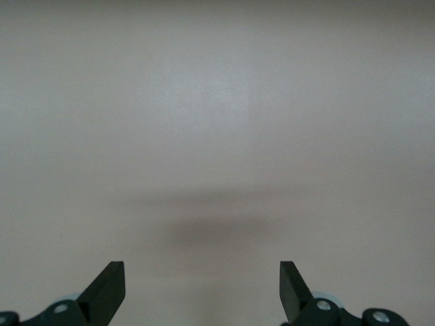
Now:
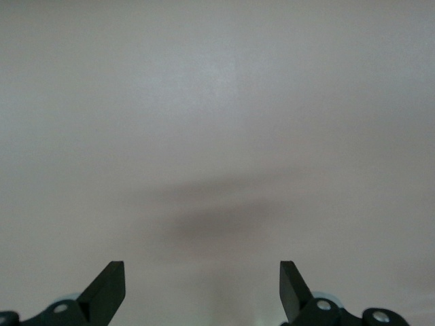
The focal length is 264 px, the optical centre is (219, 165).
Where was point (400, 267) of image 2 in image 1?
[389, 304]
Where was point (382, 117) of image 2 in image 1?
[382, 158]
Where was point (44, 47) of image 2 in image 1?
[73, 59]
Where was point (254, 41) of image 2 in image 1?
[269, 75]
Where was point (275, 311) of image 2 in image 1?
out of view
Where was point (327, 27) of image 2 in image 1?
[338, 70]
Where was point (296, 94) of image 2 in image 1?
[303, 128]
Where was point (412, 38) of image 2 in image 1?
[415, 88]
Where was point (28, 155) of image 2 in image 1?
[43, 157]
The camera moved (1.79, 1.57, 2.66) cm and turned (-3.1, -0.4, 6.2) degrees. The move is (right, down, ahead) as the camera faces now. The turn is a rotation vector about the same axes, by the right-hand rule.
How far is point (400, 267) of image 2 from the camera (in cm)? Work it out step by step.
In image 1: (389, 304)
Lens distortion: small
Corrected for the turn = (389, 304) rotated by (3.1, 0.4, -6.2) degrees = (400, 268)
Parallax in y = 268 - 267 = 1 px, too small to triangulate
Depth ≈ 65.0 cm
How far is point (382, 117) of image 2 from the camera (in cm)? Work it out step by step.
In image 1: (382, 158)
Lens distortion: small
Corrected for the turn = (382, 158) rotated by (3.1, 0.4, -6.2) degrees = (383, 126)
Parallax in y = 126 - 117 = 9 px, too small to triangulate
Depth ≈ 58.4 cm
